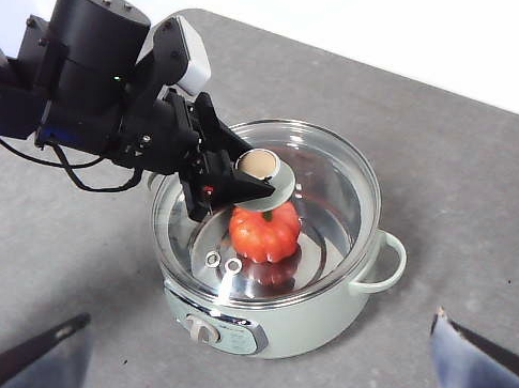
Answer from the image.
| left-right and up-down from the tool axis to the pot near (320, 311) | 54 millimeters right, 164 millimeters down |
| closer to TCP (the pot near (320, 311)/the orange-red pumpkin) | the pot |
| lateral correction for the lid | right |
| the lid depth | 565 millimeters |
